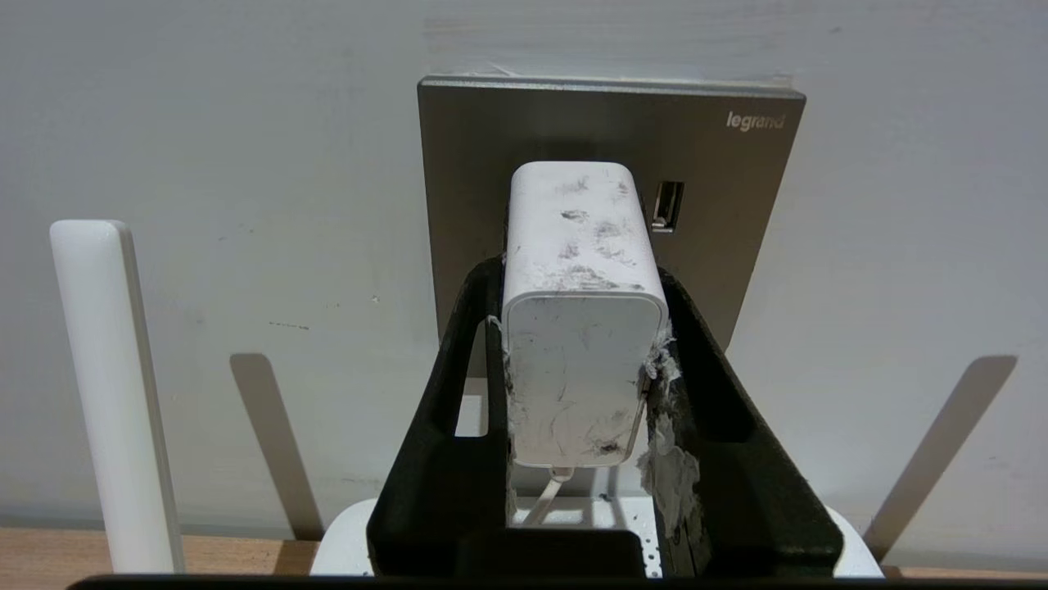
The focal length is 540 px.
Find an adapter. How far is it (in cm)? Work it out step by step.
Position in the image: (576, 327)
Opposite edges: (500, 330), (667, 330)
Size in the image = 667 - 500 = 167 px
True size ~ 3.1 cm
Distance = focal length * true size / size in the image = 540 * 3.1 / 167 = 10.0 cm
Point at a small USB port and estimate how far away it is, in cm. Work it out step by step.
Position in the image: (667, 204)
Opposite edges: (662, 232), (673, 181)
Size in the image = sqrt((673 - 662)**2 + (232 - 181)**2) = 52 px
True size ~ 1.3 cm
Distance = focal length * true size / size in the image = 540 * 1.3 / 52 = 13.5 cm
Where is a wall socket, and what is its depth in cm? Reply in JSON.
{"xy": [720, 188], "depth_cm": 13.4}
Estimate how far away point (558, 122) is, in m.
0.13
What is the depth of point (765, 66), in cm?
12.6
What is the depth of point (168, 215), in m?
0.15
